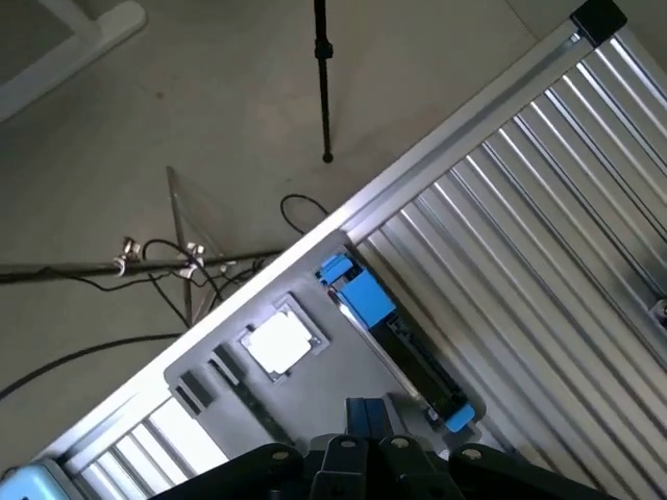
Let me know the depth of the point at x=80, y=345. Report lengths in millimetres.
1180

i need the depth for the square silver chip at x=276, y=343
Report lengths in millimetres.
352

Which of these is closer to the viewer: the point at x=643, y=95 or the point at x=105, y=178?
point at x=643, y=95

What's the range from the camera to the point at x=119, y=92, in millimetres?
1212

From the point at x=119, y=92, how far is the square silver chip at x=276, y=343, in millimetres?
1183

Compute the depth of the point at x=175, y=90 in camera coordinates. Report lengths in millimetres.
1214

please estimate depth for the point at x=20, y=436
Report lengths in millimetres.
1173

